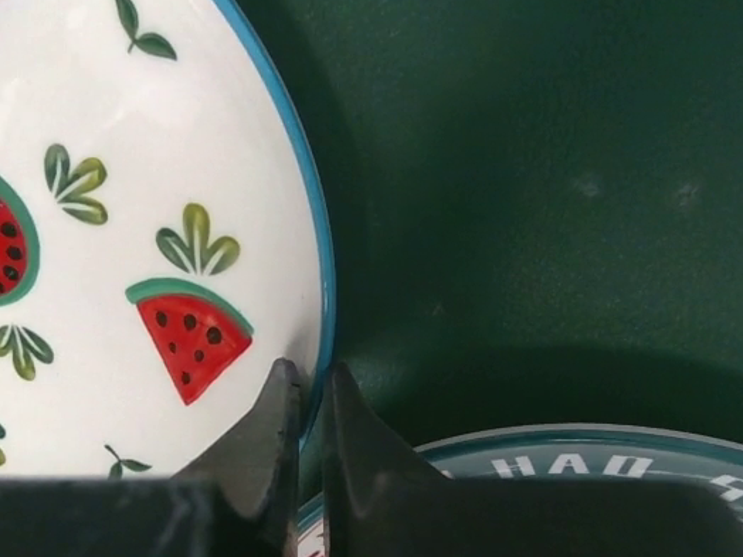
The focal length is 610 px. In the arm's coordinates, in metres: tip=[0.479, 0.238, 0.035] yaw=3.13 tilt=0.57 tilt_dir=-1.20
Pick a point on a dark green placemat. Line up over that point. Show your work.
Dark green placemat: at (611, 129)
Going straight down, the gripper lands at: (323, 353)
Error right in the image ~ 0.061 m
Error up in the image ~ 0.058 m
Image right, in the arm's axes = (cos(yaw), sin(yaw)) = (cos(3.13), sin(3.13)) = (-1.000, 0.012)
Image up, in the arm's axes = (-sin(yaw), cos(yaw)) = (-0.012, -1.000)
Move = error right * image right + error up * image up = 0.061 * (-1.000, 0.012) + 0.058 * (-0.012, -1.000) = (-0.062, -0.057) m
Target = tip + move = (0.479, 0.238) + (-0.062, -0.057) = (0.417, 0.181) m
Length of the move = sqrt((-0.062)**2 + (-0.057)**2) = 0.084 m
Already lined up (within 0.02 m)? 0.084 >= 0.02, so no
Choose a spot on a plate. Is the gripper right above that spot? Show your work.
Plate: at (27, 278)
Going straight down, the gripper lands at: (323, 353)
Error right in the image ~ -0.083 m
Error up in the image ~ 0.016 m
Image right, in the arm's axes = (cos(yaw), sin(yaw)) = (cos(3.13), sin(3.13)) = (-1.000, 0.012)
Image up, in the arm's axes = (-sin(yaw), cos(yaw)) = (-0.012, -1.000)
Move = error right * image right + error up * image up = -0.083 * (-1.000, 0.012) + 0.016 * (-0.012, -1.000) = (0.083, -0.017) m
Target = tip + move = (0.479, 0.238) + (0.083, -0.017) = (0.562, 0.221) m
Length of the move = sqrt(0.083**2 + (-0.017)**2) = 0.085 m
Lined up (within 0.02 m)? 0.085 >= 0.02, so no
